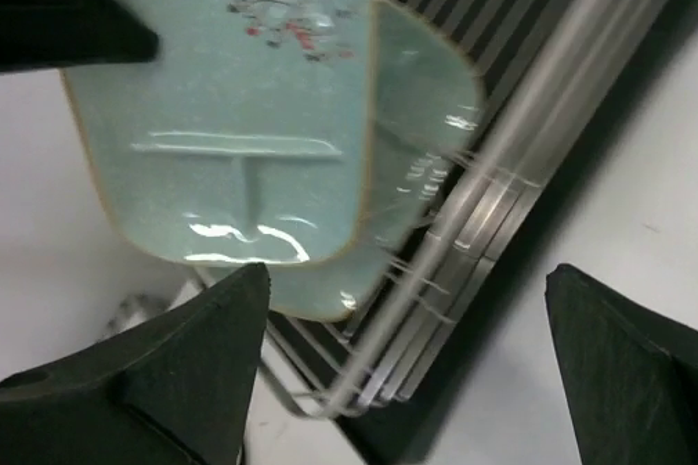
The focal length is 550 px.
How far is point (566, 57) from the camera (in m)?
0.291
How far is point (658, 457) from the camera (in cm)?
8.4
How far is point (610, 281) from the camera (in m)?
0.367
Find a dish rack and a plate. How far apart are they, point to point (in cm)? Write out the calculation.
Dish rack: pixel (550, 13), depth ≈ 41.3 cm
Plate: pixel (430, 92), depth ≈ 39.2 cm
Gap in the image plane ≈ 11.2 cm
Depth gap = 41.3 - 39.2 = 2.1 cm
Straight-line distance = √(gap in the image plane² + depth gap²) = √(11.2² + 2.1²) = 11.4 cm
